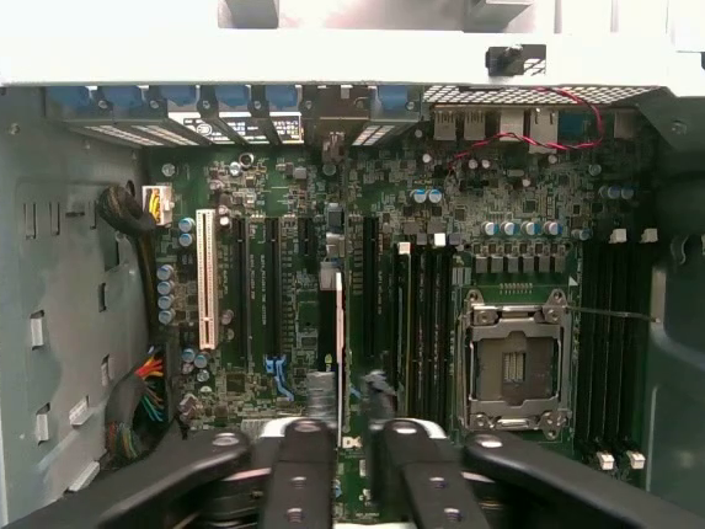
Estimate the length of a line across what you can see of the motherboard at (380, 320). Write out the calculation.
Actual size ≈ 31.0 cm
Endpoints: (165, 335), (644, 303)
Size in the image = √((644 - 165)² + (335 - 303)²) = 480 px
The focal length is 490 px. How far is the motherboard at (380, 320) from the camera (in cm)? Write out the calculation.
Depth = focal length · actual size / size in the image = 490 · 31.0 / 480 = 31.6 cm
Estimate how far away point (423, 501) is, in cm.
7.8
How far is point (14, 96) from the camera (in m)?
0.172
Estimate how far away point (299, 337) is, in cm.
31.3
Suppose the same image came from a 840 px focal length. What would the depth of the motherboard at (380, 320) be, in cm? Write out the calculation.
Depth = focal length · actual size / size in the image = 840 · 31.0 / 480 = 54.2 cm
